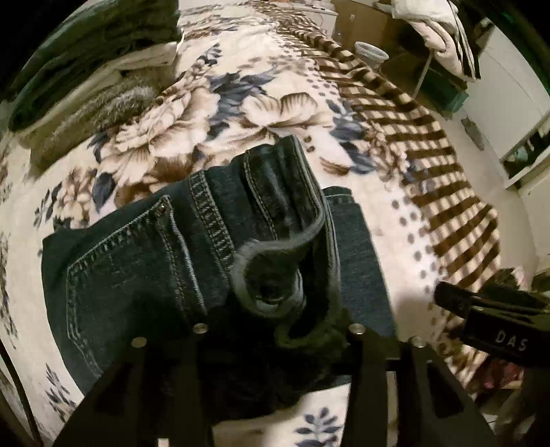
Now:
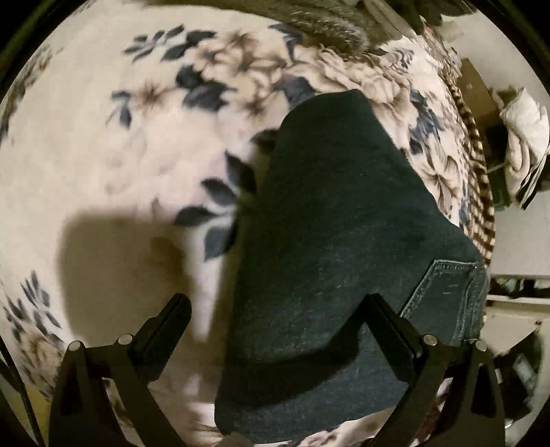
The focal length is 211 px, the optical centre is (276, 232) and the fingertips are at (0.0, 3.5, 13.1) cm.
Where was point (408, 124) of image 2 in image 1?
[205, 117]
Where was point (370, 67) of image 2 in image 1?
[158, 106]
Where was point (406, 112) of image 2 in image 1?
[200, 110]
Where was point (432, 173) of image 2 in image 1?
[253, 132]
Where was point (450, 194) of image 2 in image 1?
[303, 127]
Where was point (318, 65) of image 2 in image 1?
[112, 151]
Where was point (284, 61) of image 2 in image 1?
[94, 170]
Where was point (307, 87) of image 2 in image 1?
[106, 178]
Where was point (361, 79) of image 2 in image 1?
[148, 126]
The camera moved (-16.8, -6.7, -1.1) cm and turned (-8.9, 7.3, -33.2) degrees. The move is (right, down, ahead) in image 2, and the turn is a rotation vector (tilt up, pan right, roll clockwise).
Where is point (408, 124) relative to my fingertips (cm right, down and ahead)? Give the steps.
In image 1: (205, 117)
Lens distortion: too large to triangulate
Depth by eye ≈ 19.0 cm
Right of the camera ≈ 15.7 cm
Down from the camera ≈ -12.8 cm
Offset = (right, down, depth) − fingertips = (15.7, -12.8, 19.0) − (0.0, 3.5, 13.1) = (15.7, -16.3, 5.9) cm
If I closed now, would that point be between the fingertips? no
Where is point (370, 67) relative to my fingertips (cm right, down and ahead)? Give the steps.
In image 1: (158, 106)
Lens distortion: too large to triangulate
Depth by eye ≈ 18.0 cm
Right of the camera ≈ 11.5 cm
Down from the camera ≈ -20.3 cm
Offset = (right, down, depth) − fingertips = (11.5, -20.3, 18.0) − (0.0, 3.5, 13.1) = (11.5, -23.8, 4.9) cm
If I closed now, would that point be between the fingertips? no
